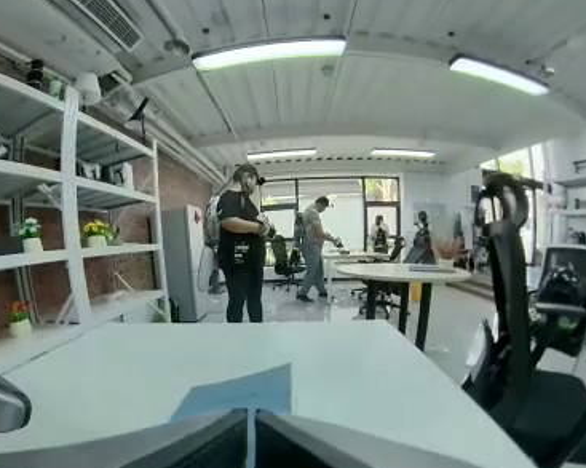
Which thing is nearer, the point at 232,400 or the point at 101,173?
the point at 232,400

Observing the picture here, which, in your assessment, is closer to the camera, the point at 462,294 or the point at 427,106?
the point at 427,106

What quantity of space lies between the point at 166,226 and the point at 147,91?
1.637 meters

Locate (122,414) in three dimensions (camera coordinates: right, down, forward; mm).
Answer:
(-213, 219, 199)

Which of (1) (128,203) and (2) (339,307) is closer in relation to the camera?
(1) (128,203)

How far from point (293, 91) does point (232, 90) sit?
29.60 inches

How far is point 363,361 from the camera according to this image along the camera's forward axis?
0.364m

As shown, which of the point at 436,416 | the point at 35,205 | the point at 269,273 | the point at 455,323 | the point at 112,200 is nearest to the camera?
the point at 436,416

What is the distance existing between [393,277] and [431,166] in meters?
5.036

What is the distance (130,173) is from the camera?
5.626ft

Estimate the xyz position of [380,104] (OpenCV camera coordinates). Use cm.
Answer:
(125.2, -184.9, 336.7)

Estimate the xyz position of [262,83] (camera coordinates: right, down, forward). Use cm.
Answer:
(-30.8, -182.7, 282.2)

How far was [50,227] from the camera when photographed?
4.411ft

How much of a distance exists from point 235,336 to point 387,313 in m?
2.981

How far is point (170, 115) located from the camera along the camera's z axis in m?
3.160

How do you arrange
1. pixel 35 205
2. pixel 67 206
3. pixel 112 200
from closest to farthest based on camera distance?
pixel 67 206 < pixel 35 205 < pixel 112 200

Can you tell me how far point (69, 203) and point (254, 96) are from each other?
8.919ft

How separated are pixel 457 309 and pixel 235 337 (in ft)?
13.658

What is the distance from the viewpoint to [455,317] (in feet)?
10.078

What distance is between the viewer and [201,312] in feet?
9.473

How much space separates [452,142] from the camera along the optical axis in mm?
3937

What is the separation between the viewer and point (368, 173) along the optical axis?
5.575 m

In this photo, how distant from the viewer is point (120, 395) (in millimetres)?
237
